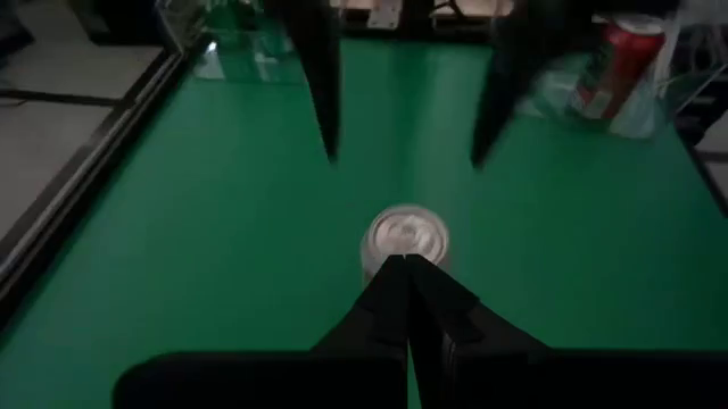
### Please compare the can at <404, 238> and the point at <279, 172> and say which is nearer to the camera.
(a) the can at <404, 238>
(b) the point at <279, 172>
a

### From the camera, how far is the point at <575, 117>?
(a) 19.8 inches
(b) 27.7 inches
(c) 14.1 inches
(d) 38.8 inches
a

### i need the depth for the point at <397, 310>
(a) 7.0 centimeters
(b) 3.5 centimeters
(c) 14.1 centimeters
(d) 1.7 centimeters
a

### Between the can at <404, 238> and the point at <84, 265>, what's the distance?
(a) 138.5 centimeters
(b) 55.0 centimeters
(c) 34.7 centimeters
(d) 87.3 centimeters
c

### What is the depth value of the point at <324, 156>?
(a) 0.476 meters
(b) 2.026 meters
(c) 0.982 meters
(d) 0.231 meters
a

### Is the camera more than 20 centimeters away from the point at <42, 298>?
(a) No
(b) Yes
b

